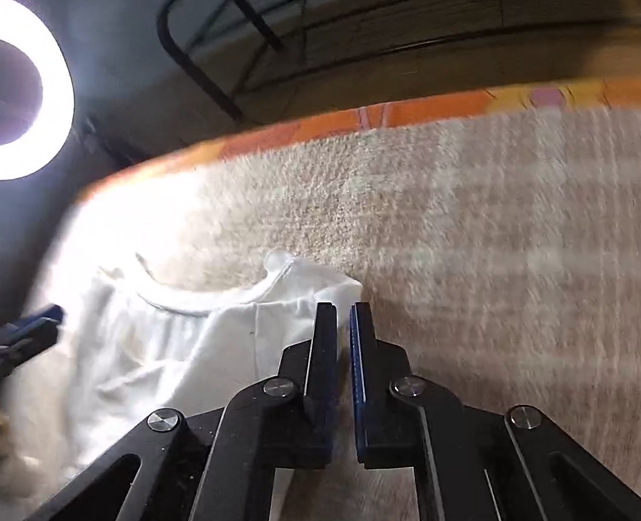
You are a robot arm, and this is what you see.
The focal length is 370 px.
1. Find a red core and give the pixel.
not in the image
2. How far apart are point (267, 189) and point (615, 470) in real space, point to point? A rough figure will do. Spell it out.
twenty-one centimetres
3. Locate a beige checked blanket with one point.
(562, 269)
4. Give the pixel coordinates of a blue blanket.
blue blanket not visible
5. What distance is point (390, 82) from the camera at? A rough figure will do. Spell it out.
sixty-seven centimetres
